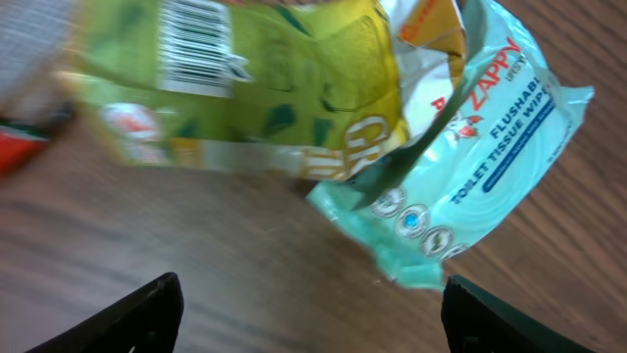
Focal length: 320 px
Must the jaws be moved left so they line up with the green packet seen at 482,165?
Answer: No.
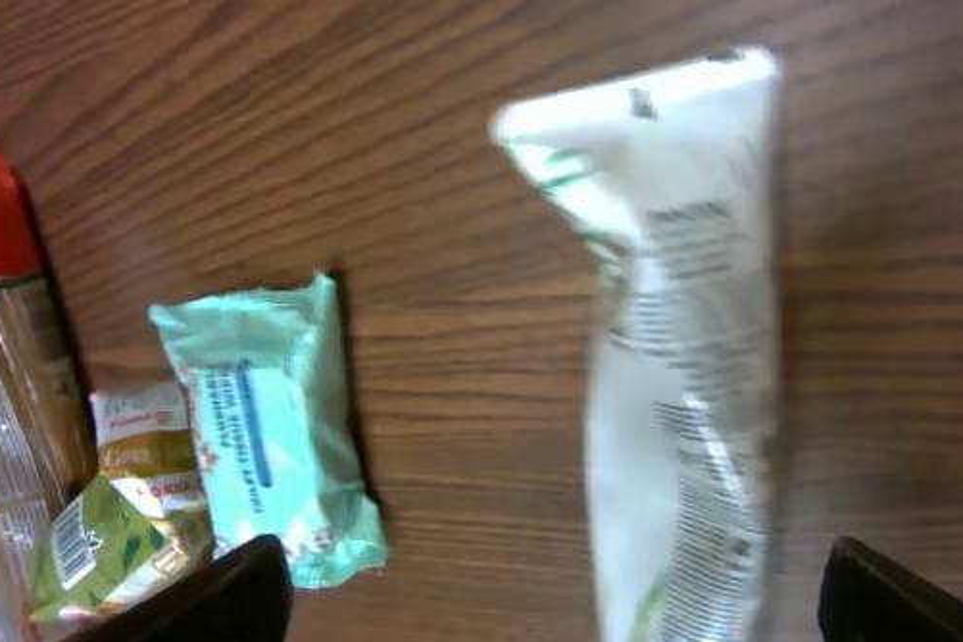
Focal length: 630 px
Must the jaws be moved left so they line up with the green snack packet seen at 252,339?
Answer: Yes.
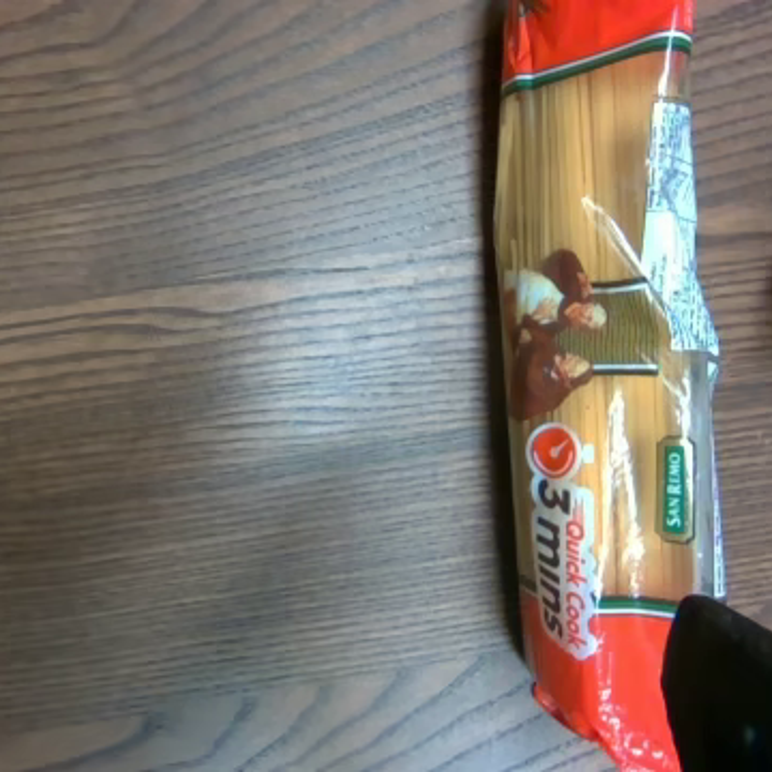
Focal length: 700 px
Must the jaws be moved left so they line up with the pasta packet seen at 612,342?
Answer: No.
